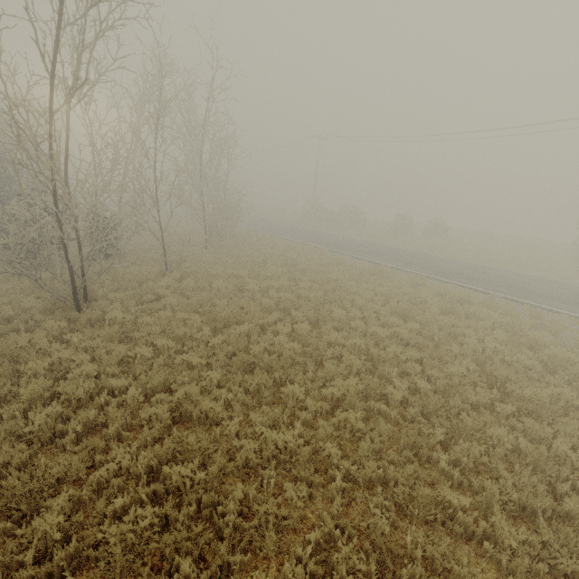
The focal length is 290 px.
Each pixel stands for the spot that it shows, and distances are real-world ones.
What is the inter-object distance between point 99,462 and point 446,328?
11065 millimetres

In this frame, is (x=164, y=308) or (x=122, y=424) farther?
(x=164, y=308)

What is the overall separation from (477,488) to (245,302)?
9.07m

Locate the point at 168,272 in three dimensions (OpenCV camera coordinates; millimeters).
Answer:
(-6444, -893, 15445)

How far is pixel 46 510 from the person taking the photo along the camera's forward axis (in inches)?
164

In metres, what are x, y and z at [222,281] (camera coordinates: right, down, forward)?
(-3.16, -0.36, 13.59)

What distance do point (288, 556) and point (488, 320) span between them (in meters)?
11.3

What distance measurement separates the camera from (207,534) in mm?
4117

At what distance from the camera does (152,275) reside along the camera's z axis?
13.9 m

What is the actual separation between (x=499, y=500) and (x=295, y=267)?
1417cm

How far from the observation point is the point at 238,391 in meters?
6.92

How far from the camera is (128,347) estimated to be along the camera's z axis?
8570 millimetres

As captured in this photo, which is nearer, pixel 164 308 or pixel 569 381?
pixel 569 381

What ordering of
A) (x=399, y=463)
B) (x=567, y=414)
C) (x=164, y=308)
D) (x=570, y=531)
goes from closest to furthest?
(x=570, y=531), (x=399, y=463), (x=567, y=414), (x=164, y=308)

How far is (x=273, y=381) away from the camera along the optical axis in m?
7.52

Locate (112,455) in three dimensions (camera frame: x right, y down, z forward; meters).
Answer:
(-3.06, 2.88, 5.02)

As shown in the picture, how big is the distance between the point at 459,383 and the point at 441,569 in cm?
428

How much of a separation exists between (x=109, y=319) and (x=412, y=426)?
32.6 feet

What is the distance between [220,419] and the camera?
6109mm

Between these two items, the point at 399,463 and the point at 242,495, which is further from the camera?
the point at 399,463

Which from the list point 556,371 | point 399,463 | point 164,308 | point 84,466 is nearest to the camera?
point 84,466

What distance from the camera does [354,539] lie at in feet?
12.9
